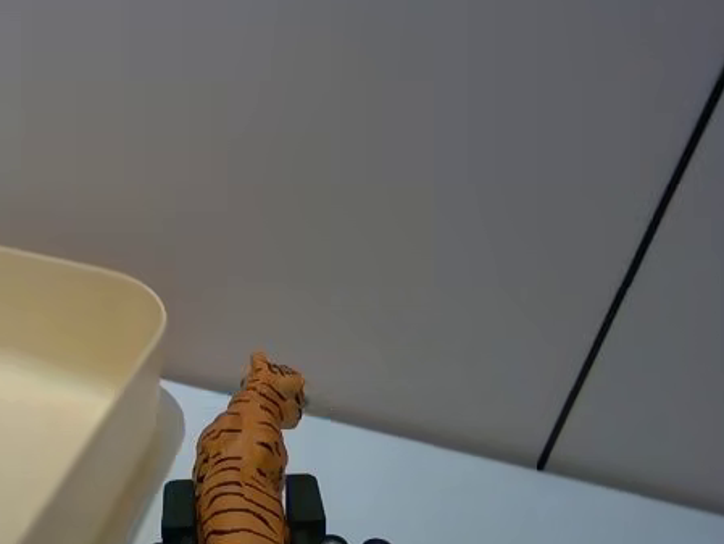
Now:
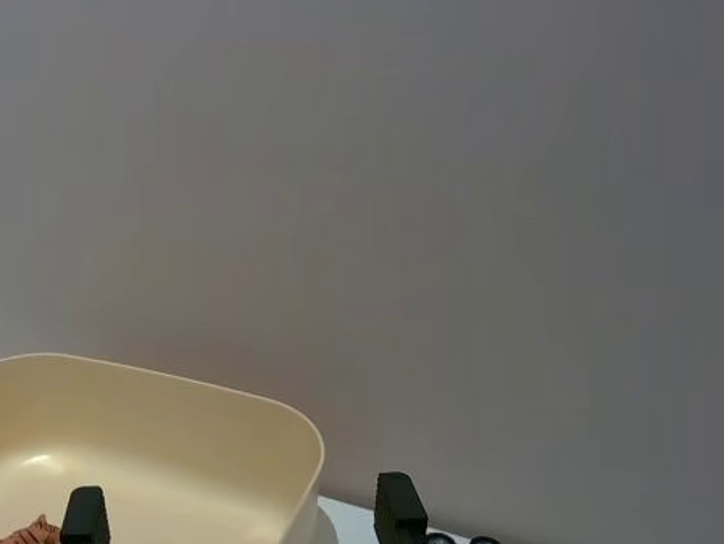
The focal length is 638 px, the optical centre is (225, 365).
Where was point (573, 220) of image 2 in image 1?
[413, 69]
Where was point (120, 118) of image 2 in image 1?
out of view
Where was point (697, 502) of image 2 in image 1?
[512, 365]
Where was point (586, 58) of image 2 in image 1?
out of view
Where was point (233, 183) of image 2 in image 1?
[62, 18]
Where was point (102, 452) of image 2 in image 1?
out of view
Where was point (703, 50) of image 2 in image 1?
out of view
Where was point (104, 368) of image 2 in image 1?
out of view
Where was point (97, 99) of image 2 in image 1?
out of view
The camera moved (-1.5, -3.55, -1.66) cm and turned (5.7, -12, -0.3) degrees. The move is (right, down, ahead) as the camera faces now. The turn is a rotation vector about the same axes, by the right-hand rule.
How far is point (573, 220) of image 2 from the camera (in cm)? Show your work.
In image 1: (413, 69)
Lens distortion: small
Without the rotation = (413, 69) rotated by (-5.7, 12, 0.3) degrees = (560, 122)
Disparity in y = 122 − 220 = -98 px
Pixels from centre = 122 − 365 = -243 px
Depth = (focal length × move down − pixels from centre × move ahead) / disparity = (638 × (-3.55) − (-243) × (-1.66)) / (-98) = (-2264.9 − 403.38) / (-98) = -2668.28 / (-98) = 27.2 cm
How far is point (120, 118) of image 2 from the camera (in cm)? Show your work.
In image 1: out of view, so can't triangulate
Estimated depth ≈ 34.7 cm
